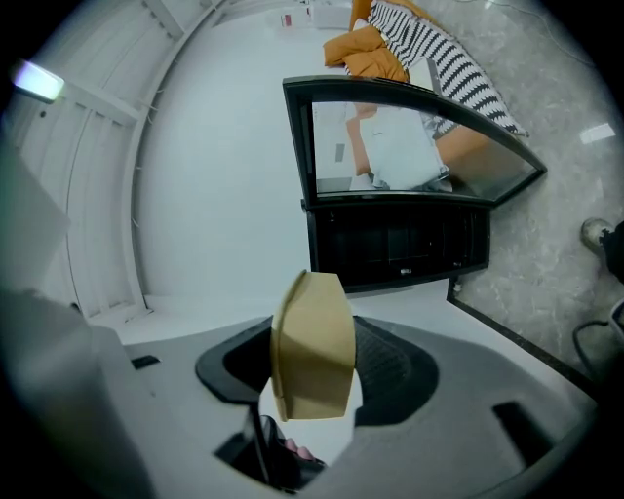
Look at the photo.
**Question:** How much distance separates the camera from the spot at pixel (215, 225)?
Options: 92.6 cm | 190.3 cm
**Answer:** 92.6 cm

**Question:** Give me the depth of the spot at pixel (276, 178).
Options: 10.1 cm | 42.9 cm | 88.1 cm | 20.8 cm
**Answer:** 88.1 cm

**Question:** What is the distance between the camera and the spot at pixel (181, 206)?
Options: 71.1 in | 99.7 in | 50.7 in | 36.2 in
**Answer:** 36.2 in

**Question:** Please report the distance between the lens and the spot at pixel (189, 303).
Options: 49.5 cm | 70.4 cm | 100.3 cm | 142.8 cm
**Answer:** 100.3 cm

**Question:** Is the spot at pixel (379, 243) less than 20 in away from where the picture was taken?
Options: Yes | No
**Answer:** No

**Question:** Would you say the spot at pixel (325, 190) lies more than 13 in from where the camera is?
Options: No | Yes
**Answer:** Yes

